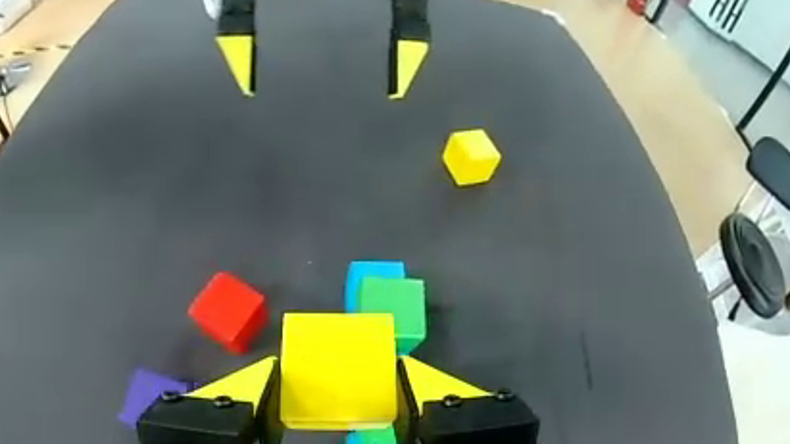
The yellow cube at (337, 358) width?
1.2in.
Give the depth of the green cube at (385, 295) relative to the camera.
7.3in.
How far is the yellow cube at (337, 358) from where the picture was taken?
4.0in.
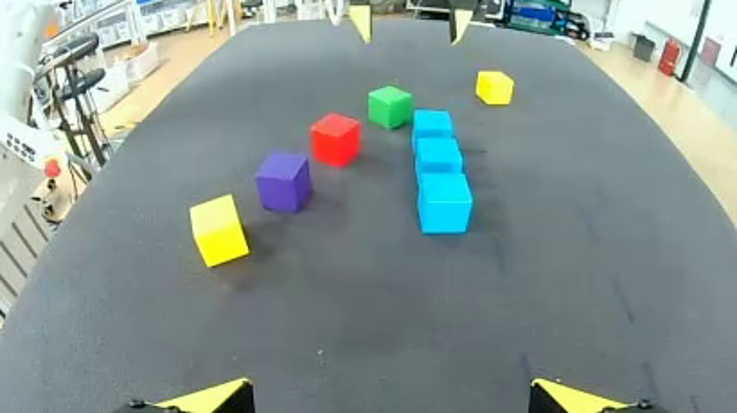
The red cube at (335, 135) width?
1.6in.
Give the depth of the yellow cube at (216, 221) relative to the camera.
8.3in.
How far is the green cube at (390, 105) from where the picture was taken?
12.9in.
